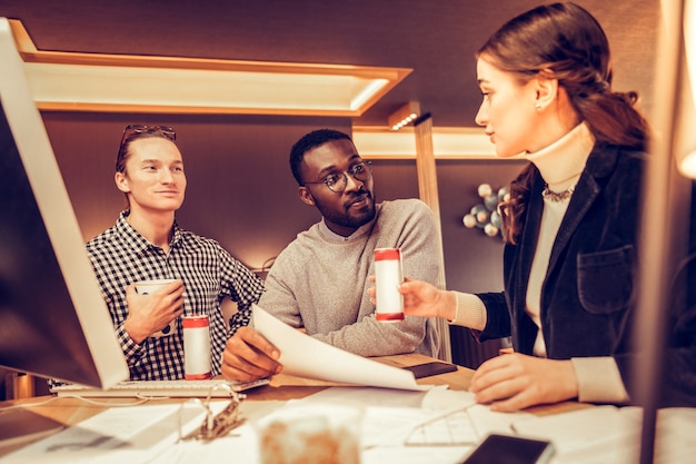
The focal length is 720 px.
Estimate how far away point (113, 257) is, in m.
1.875
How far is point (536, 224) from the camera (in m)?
1.379
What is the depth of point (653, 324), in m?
0.610
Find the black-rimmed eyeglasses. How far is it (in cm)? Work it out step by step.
Location: (342, 177)
Edges: (305, 183), (371, 168)
Size in the image = √((371 - 305)² + (183 - 168)²) = 68 px
True size ≈ 18.0 cm
Distance from the camera = focal length · true size / size in the image = 720 · 18.0 / 68 = 190.6 cm
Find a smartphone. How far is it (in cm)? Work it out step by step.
Location: (430, 368)
Edges: (406, 369), (456, 366)
Size in the image = √((456 - 406)² + (369 - 366)²) = 50 px
True size ≈ 8.8 cm
Distance from the camera = focal length · true size / size in the image = 720 · 8.8 / 50 = 126.7 cm
